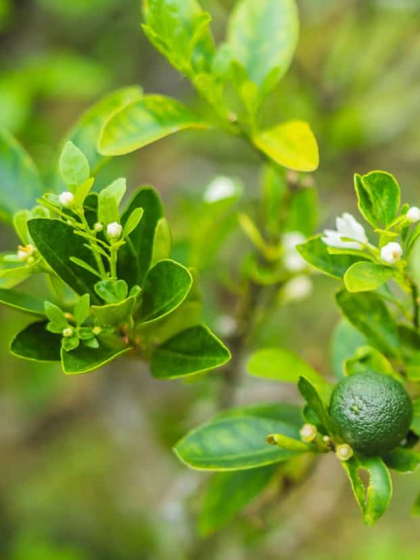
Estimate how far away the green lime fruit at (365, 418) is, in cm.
51.4
